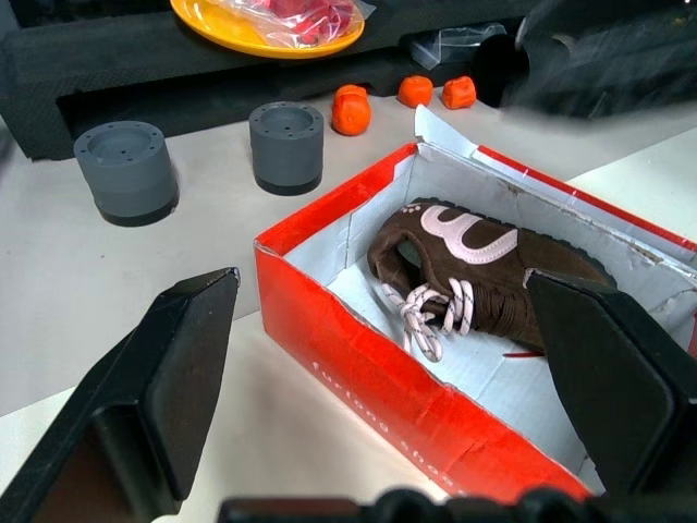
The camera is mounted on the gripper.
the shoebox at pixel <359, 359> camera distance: 21 cm
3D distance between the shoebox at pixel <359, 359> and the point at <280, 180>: 21 cm
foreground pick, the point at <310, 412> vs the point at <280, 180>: The point at <310, 412>
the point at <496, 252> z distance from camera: 26 cm
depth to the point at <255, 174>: 39 cm
